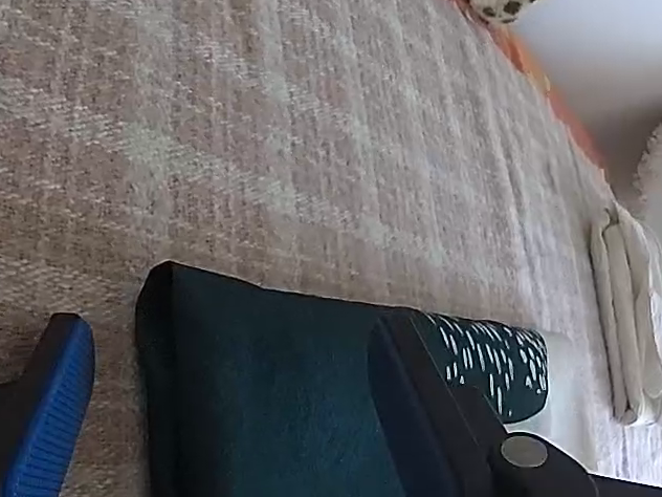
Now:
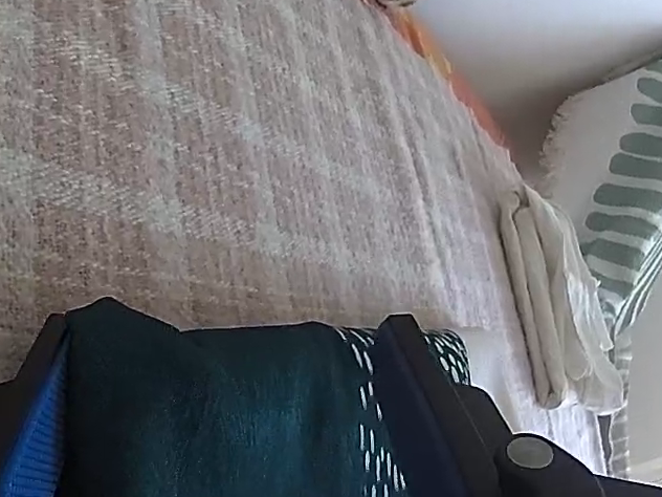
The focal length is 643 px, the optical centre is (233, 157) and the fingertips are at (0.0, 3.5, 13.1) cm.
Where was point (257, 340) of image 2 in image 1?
[333, 311]
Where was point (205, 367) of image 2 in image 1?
[281, 329]
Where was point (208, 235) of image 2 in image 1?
[319, 220]
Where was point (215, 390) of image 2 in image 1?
[290, 351]
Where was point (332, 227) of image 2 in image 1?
[430, 225]
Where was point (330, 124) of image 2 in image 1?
[432, 131]
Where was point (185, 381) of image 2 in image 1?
[263, 341]
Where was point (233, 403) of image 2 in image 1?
[308, 365]
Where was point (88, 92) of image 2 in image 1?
[218, 87]
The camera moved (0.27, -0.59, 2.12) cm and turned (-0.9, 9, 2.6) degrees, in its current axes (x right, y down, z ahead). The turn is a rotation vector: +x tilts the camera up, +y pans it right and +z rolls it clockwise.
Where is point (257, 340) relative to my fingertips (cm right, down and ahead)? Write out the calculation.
In image 1: (333, 311)
Lens distortion: small
With the camera's turn undone = (333, 311) rotated by (0.9, -9, -2.6) degrees = (238, 296)
Shift in y = 296 - 340 = -44 px
Pixels from centre = 296 - 157 = 139 px
Depth = (focal length * move down - pixels from centre * move ahead) / shift = (643 * (-0.59) - 139 * 2.12) / (-44) = (-379.37 - 294.68) / (-44) = -674.05 / (-44) = 15.3 cm
Right of the camera = (x - centre x) * depth / focal length = (257 - 233) * 15.3 / 643 = 0.6 cm
Down from the camera = (y - centre y) * depth / focal length = (340 - 157) * 15.3 / 643 = 4.4 cm
From the fingertips = (right, down, depth) - fingertips = (0.6, 4.4, 15.3) - (0.0, 3.5, 13.1) = (0.6, 0.9, 2.2) cm
Between the fingers? no
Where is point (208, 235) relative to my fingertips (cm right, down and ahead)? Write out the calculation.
In image 1: (319, 220)
Lens distortion: small
With the camera's turn undone = (319, 220) rotated by (0.9, -9, -2.6) degrees = (220, 208)
Shift in y = 208 - 235 = -27 px
Pixels from centre = 208 - 157 = 51 px
Depth = (focal length * move down - pixels from centre * move ahead) / shift = (643 * (-0.59) - 51 * 2.12) / (-27) = (-379.37 - 108.12) / (-27) = -487.49 / (-27) = 18.1 cm
Right of the camera = (x - centre x) * depth / focal length = (208 - 233) * 18.1 / 643 = -0.7 cm
Down from the camera = (y - centre y) * depth / focal length = (235 - 157) * 18.1 / 643 = 2.2 cm
From the fingertips = (right, down, depth) - fingertips = (-0.7, 2.2, 18.1) - (0.0, 3.5, 13.1) = (-0.7, -1.3, 5.0) cm
Between the fingers? no
